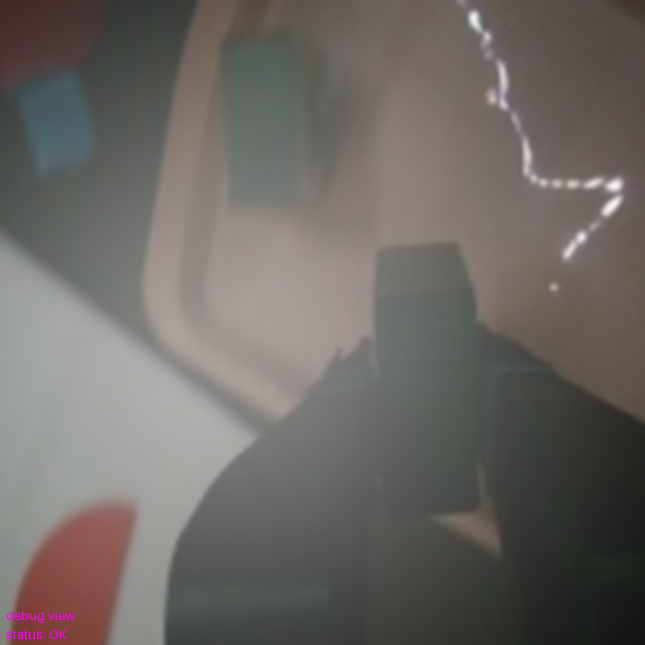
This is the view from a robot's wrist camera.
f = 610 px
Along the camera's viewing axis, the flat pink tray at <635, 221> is 19 cm out.
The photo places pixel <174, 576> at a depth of 7 cm.
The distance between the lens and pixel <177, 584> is 7 cm.
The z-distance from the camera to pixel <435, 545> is 22 cm.
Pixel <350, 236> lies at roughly 21 cm from the camera.
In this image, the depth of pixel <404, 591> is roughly 22 cm.
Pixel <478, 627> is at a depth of 22 cm.
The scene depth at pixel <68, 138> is 23 cm.
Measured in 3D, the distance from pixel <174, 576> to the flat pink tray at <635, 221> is 17 cm.
